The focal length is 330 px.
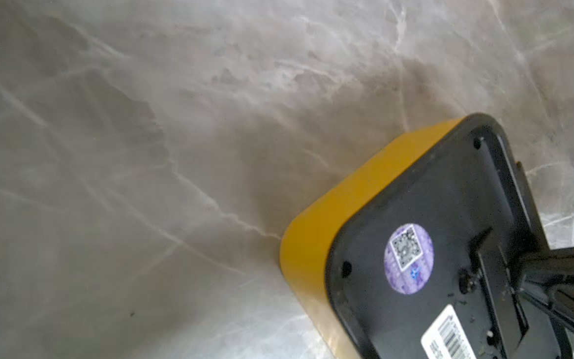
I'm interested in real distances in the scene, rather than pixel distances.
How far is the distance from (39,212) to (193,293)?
4.7cm

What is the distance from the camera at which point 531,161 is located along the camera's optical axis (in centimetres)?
19.5

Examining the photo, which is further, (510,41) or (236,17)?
(510,41)

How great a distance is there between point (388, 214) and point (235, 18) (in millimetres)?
86

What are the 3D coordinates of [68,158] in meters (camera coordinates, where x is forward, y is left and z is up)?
(0.110, 0.061, 0.005)

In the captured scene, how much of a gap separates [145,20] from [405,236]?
0.107 metres

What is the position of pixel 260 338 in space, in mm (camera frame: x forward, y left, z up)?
(126, 9, -57)

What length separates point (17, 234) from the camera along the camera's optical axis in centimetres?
10.5

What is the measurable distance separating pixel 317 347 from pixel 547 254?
0.345 ft

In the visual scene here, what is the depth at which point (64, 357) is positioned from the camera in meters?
0.107

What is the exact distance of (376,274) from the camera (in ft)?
0.340

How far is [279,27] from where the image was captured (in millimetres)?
135

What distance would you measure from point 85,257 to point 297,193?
70mm

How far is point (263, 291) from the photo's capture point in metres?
0.128

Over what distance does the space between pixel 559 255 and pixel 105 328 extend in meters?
0.169

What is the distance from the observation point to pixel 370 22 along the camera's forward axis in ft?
0.496

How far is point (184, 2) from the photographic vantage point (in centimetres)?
12.4

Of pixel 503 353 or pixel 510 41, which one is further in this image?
pixel 510 41

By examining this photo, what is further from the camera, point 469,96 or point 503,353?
point 469,96

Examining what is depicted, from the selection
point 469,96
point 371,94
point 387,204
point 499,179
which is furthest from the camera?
point 469,96

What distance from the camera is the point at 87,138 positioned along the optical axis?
0.112 m

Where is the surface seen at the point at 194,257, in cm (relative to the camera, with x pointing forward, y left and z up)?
(12.0, 3.0, -2.5)

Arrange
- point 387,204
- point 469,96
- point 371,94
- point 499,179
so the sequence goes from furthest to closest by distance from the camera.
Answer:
point 469,96 → point 371,94 → point 499,179 → point 387,204
